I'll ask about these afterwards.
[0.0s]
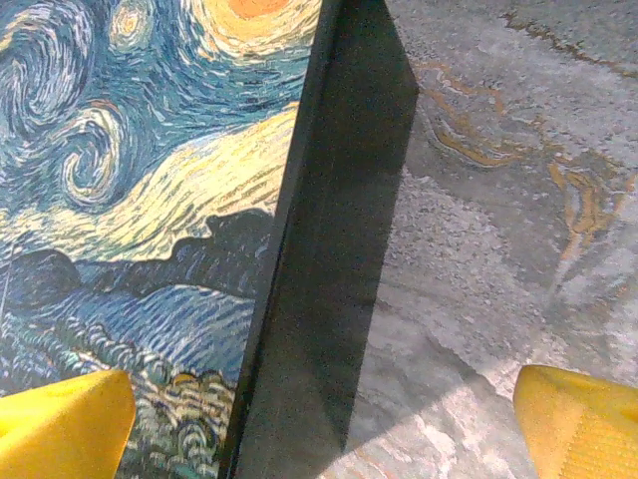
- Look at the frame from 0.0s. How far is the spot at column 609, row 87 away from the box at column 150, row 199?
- My estimate is 0.156 meters.
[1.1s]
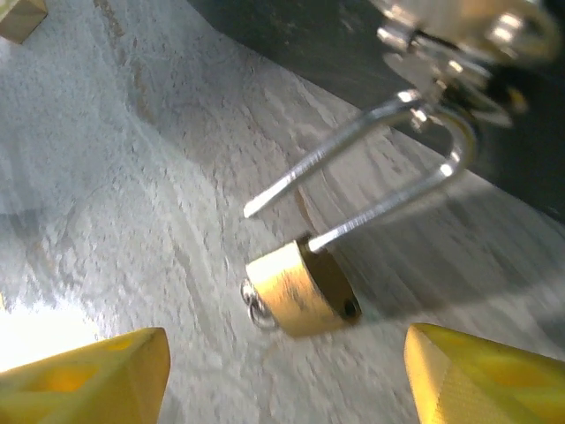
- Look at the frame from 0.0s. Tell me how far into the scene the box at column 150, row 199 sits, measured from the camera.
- About 0.105 meters.
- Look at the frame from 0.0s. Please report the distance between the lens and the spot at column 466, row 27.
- The spot at column 466, row 27 sits about 0.159 meters away.
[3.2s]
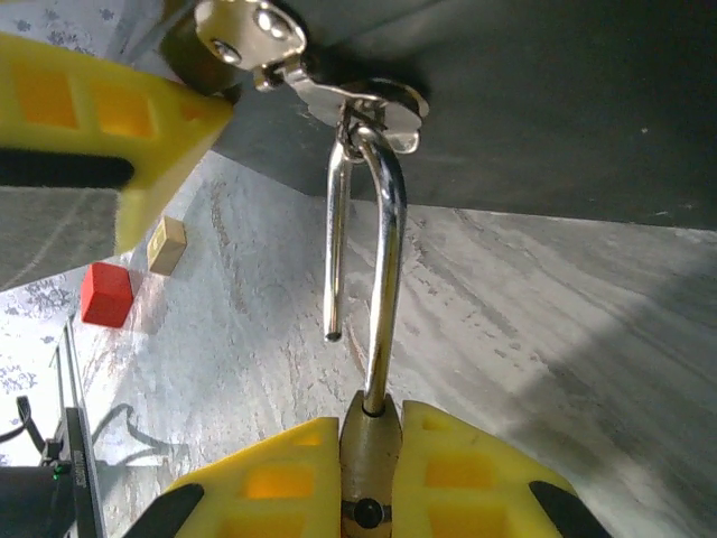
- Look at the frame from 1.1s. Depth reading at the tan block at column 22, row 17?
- Roughly 0.195 meters.
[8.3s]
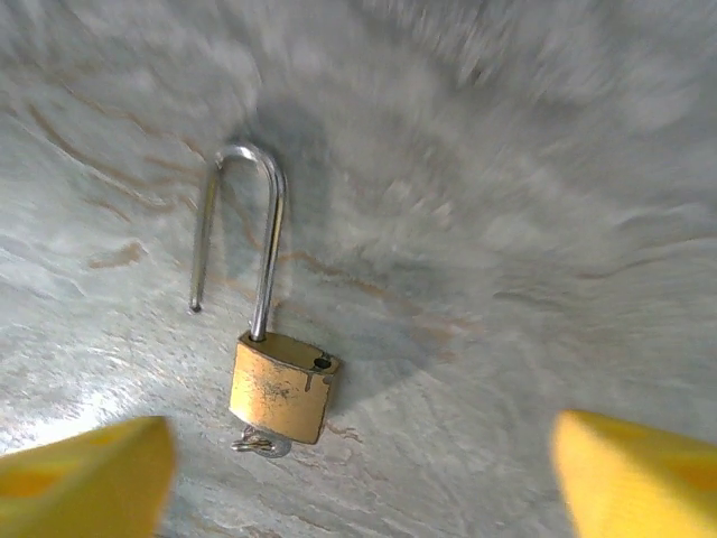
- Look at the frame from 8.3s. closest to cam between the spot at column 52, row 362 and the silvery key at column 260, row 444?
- The silvery key at column 260, row 444 is nearer.
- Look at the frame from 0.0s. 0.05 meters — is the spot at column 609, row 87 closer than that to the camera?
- no
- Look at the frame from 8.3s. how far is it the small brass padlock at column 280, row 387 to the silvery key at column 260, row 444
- Straight line: 0.030 meters.
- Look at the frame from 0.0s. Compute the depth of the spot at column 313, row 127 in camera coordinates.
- The camera is 0.094 meters from the spot at column 313, row 127.
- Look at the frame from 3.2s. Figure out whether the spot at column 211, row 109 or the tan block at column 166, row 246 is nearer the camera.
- Going with the spot at column 211, row 109.
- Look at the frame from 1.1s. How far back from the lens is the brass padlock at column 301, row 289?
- Roughly 0.098 meters.
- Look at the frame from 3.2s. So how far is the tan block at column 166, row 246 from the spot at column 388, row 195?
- Around 0.260 meters, point to point.
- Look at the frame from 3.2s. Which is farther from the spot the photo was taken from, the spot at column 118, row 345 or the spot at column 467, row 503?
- It's the spot at column 118, row 345.
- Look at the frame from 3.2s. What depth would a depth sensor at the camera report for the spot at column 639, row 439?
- Its depth is about 0.078 meters.
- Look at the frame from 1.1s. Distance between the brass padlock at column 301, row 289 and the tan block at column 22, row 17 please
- Roughly 0.225 meters.
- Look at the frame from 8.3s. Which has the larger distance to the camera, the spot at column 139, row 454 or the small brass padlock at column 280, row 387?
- The small brass padlock at column 280, row 387 sits farther back.
